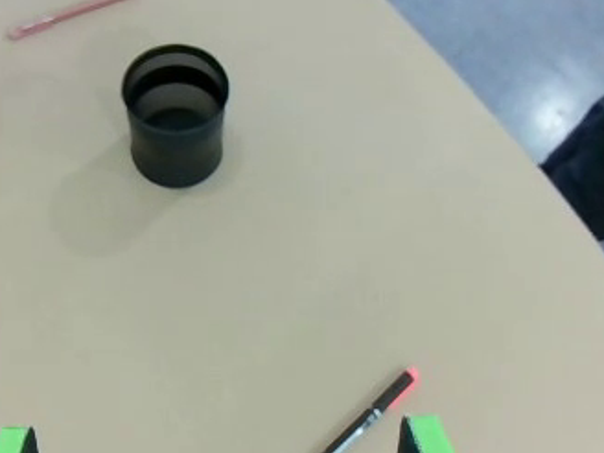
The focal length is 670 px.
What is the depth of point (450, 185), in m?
0.591
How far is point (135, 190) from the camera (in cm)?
58.1
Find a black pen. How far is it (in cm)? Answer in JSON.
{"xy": [406, 380], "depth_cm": 52.0}
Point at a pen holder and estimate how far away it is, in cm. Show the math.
Pixel: (177, 85)
Edges: (174, 45), (174, 186)
Span in the image = 186 - 45 = 141 px
Physical span ≈ 12.0 cm
Distance from the camera = focal length · physical span / span in the image = 670 · 12.0 / 141 = 57.0 cm
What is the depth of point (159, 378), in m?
0.526
